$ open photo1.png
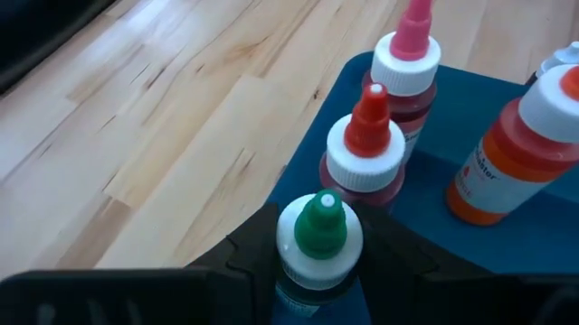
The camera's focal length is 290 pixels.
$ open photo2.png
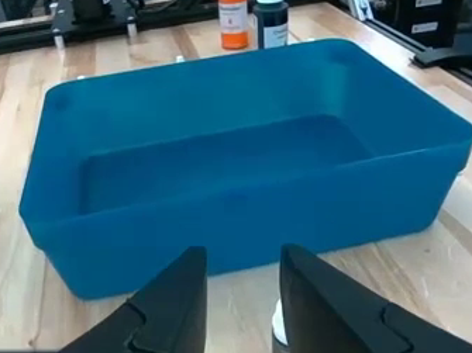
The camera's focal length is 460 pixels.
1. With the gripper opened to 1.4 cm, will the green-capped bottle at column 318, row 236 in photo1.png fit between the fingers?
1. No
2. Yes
1
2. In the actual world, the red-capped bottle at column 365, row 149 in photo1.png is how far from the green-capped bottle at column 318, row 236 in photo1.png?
3 cm.
